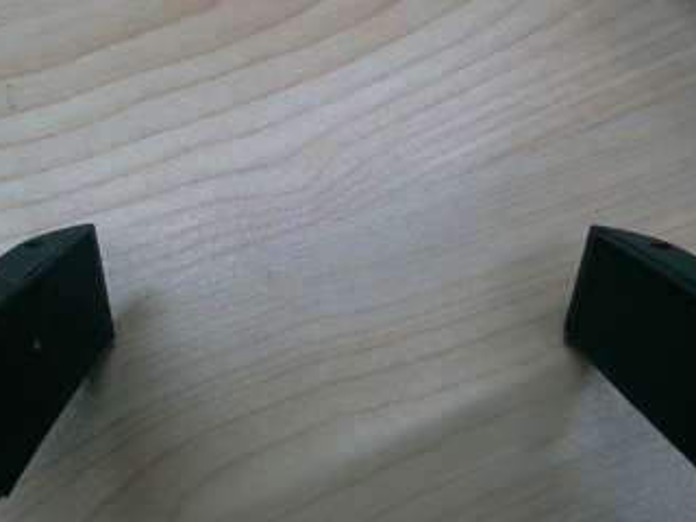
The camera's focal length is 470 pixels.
Question: Is the gap between the camera and the spot at pixel (553, 159) smaller than 3 inches?
Answer: Nope.

Question: How far is the spot at pixel (33, 142) from the spot at pixel (553, 159)? Use inches. Don't use digits.
Answer: Six inches.

Question: Determine the distance from the spot at pixel (525, 164) to the spot at pixel (305, 312). Use inches. Don't use digits.
Answer: Three inches.

Question: depth from camera for the spot at pixel (344, 386)
Use inches. Don't use digits.
Answer: Five inches.

Question: Depth to the spot at pixel (686, 38), please. Use inches. Don't use digits.
Answer: Six inches.

Question: What's the camera's distance to the spot at pixel (305, 312)? Use inches. Don't use digits.
Answer: Five inches.

Question: So how far away from us is the spot at pixel (525, 164) in this picture? Use inches. Don't use digits.
Answer: Six inches.

Question: what depth is the spot at pixel (140, 414) at
Use inches. Don't use digits.
Answer: Five inches.

